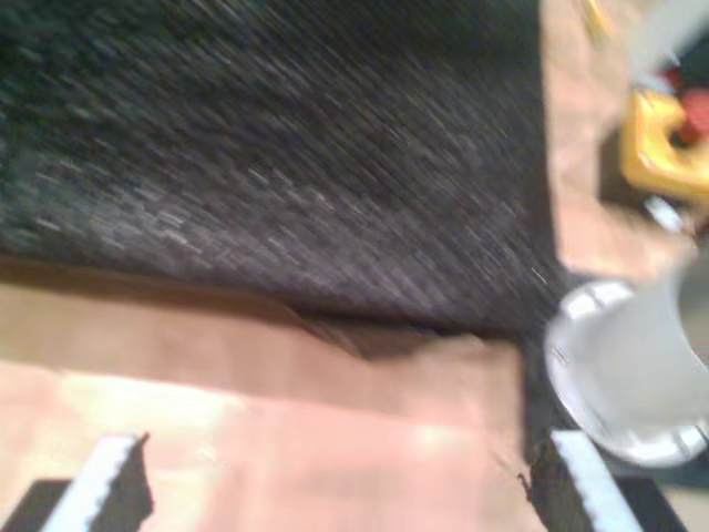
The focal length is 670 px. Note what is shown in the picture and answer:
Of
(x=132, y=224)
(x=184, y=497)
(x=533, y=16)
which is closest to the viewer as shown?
(x=132, y=224)

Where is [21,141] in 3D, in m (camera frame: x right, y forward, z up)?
(-0.169, 0.345, 0.066)

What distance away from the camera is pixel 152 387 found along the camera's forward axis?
15.42 inches

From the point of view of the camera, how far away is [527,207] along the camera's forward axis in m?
0.392

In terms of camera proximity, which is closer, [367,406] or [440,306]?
[440,306]

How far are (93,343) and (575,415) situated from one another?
11.64 inches

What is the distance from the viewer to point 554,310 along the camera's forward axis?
0.366 meters

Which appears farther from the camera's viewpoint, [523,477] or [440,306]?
[523,477]

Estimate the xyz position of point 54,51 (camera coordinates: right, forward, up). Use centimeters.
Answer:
(-16.5, 37.3, 12.0)

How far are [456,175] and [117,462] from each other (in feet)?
0.995

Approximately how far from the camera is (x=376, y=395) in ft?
1.375

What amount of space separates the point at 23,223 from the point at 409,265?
19.1cm

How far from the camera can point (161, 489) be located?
14.60 inches

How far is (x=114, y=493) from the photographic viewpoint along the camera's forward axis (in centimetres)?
11.1

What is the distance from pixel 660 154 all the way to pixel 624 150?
0.026 m

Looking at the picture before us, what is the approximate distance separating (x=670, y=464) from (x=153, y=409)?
0.997 ft

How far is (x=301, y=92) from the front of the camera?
1.294ft

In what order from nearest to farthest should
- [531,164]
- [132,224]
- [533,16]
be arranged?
[132,224], [531,164], [533,16]

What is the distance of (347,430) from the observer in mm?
406

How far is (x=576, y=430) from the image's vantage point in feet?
1.383

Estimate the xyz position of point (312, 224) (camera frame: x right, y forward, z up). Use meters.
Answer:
(-0.022, 0.351, 0.024)

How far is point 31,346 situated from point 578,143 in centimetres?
42.3

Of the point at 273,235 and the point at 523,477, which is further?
the point at 523,477
